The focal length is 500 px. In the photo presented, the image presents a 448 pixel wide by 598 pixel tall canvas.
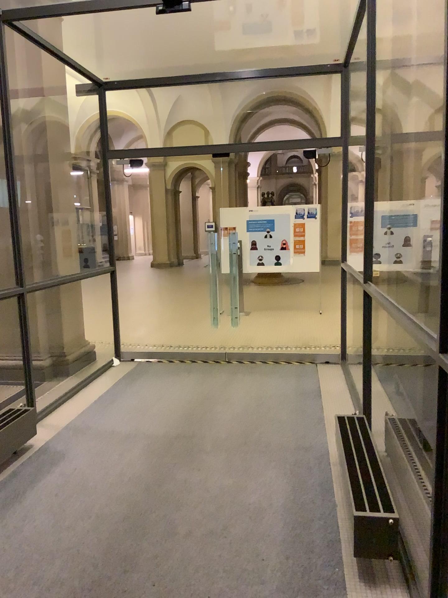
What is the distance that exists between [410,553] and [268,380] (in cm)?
260

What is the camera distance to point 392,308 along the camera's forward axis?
2.35m

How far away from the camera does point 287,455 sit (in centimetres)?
340

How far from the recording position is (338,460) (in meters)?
2.79

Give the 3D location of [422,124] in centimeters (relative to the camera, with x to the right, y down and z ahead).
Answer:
(183, -154, 454)

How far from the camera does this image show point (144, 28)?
4.16m

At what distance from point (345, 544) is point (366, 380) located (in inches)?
36.1

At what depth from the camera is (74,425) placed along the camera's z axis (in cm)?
399

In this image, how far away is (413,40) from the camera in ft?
14.7

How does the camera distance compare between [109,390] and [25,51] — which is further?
[109,390]

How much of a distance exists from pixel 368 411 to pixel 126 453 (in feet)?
5.61

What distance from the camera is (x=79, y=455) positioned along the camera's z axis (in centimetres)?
348

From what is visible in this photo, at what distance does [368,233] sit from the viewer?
3596mm

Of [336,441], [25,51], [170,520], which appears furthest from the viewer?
[25,51]

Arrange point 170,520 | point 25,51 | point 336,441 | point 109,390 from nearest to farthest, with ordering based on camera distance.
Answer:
point 170,520 → point 336,441 → point 25,51 → point 109,390

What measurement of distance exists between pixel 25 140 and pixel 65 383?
2301 mm

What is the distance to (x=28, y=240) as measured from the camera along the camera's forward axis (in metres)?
4.27

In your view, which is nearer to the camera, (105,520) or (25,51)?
(105,520)

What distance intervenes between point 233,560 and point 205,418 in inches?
69.9

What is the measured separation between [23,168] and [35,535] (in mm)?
2779

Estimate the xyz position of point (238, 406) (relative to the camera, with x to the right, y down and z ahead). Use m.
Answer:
(0.13, 1.00, 4.35)

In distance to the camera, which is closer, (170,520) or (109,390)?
(170,520)

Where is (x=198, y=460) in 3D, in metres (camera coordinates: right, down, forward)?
(-0.17, 1.14, 3.38)
